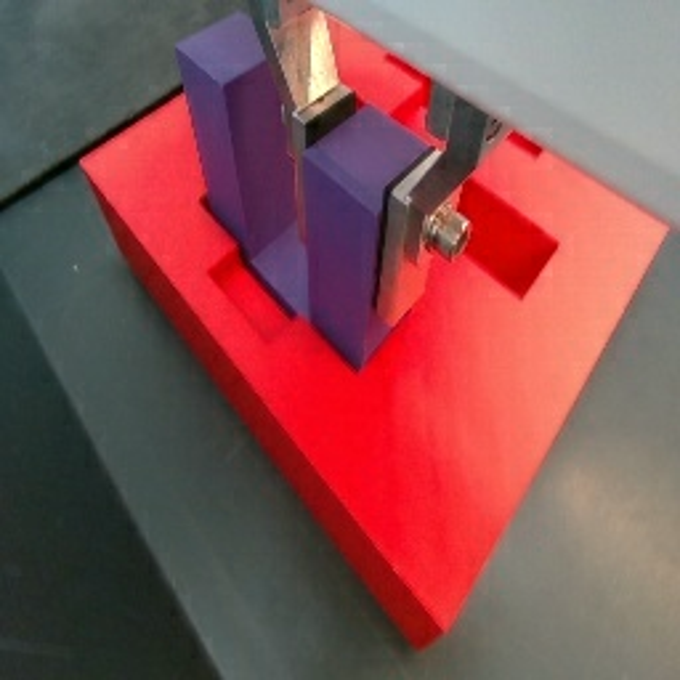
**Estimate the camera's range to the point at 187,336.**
Depth: 8.2 inches.

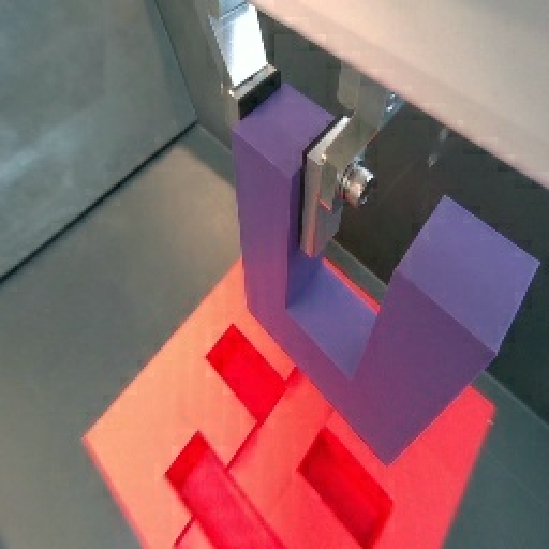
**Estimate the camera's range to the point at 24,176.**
Depth: 15.6 inches.

